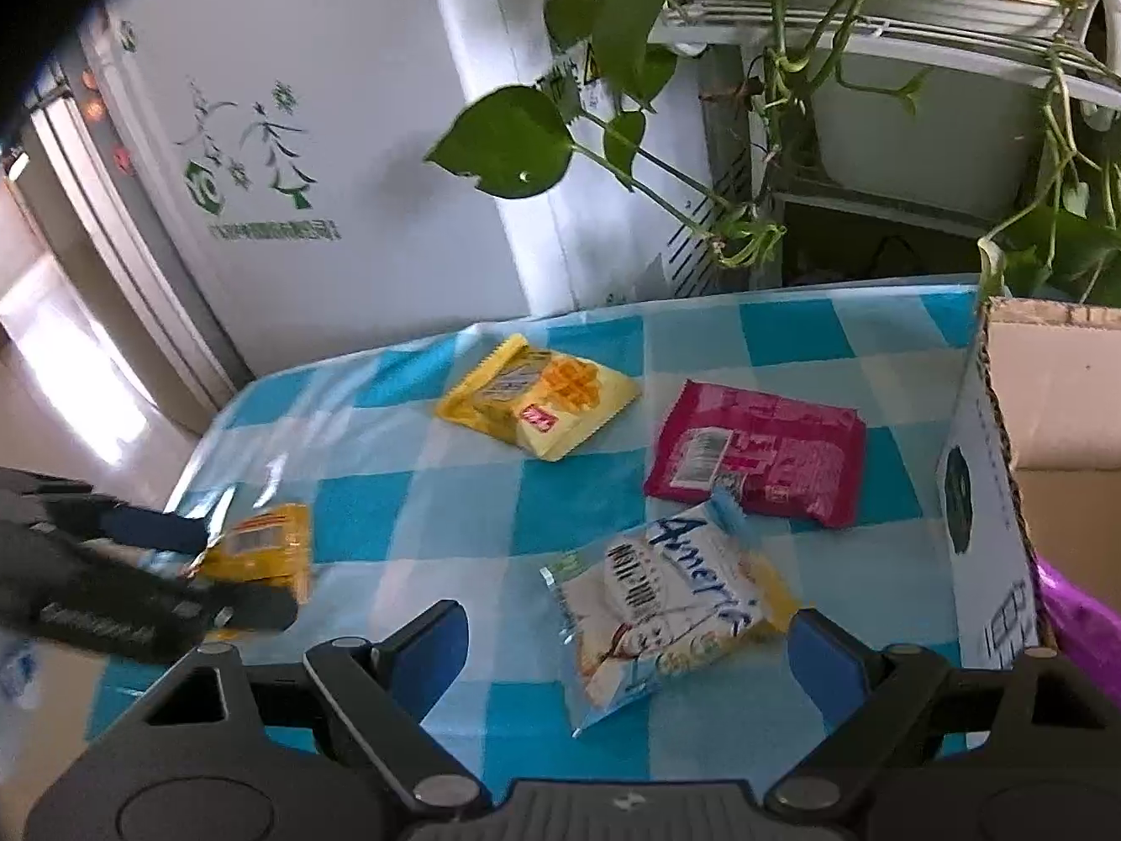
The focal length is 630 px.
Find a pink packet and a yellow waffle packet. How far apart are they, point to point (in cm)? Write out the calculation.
Pink packet: at (757, 453), depth: about 25.3 cm
Yellow waffle packet: at (539, 399), depth: about 29.0 cm
Gap across the image: about 9.8 cm
Depth gap = 29.0 - 25.3 = 3.7 cm
Straight-line distance = sqrt(gap across the image^2 + depth gap^2) = sqrt(9.8^2 + 3.7^2) = 10.5 cm
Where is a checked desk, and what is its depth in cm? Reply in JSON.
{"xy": [564, 478], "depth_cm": 27.4}
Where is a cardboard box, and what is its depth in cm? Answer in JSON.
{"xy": [1093, 411], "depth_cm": 19.3}
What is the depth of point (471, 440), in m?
0.30
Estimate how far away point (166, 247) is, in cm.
56.5
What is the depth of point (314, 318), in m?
0.49
